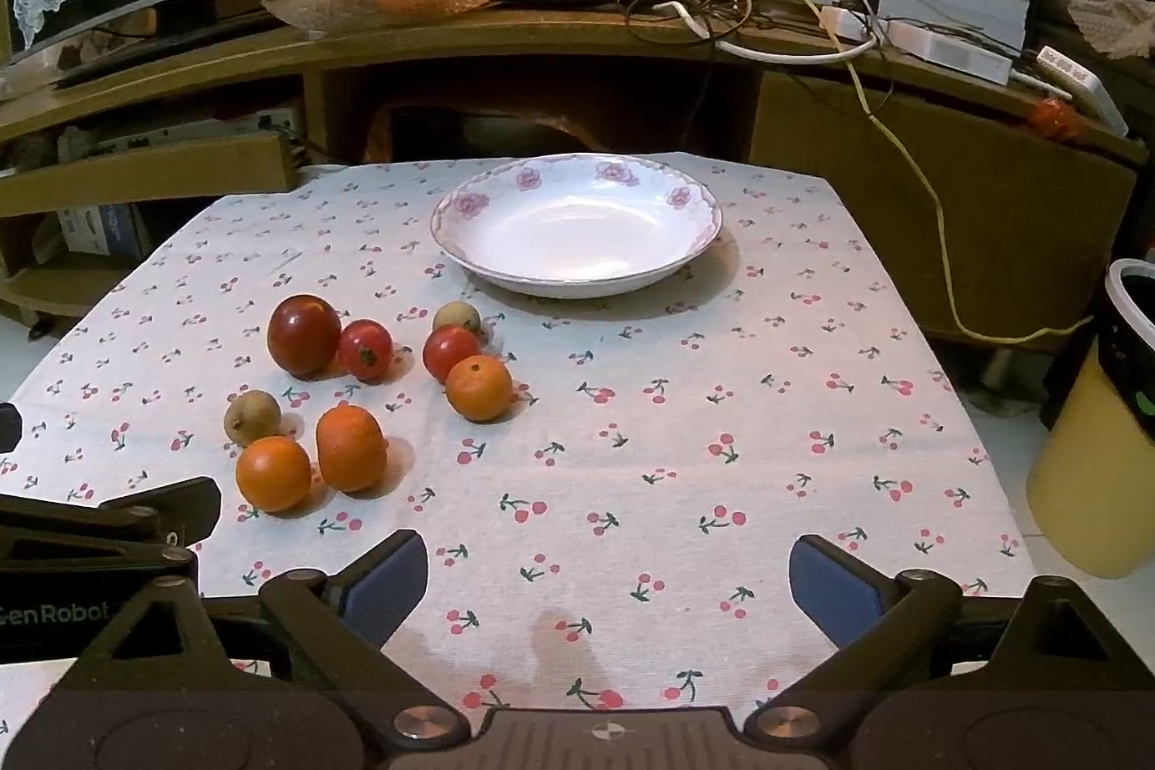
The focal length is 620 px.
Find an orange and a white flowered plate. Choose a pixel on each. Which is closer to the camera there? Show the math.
Orange: at (479, 387), depth ≈ 26.8 cm
White flowered plate: at (572, 225), depth ≈ 40.6 cm
Comparison: 26.8 < 40.6
Closer: orange
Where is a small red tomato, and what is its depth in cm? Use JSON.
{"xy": [363, 347], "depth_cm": 28.2}
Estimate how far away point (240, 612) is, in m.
0.072
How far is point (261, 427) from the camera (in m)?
0.249
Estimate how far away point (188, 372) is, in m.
0.295
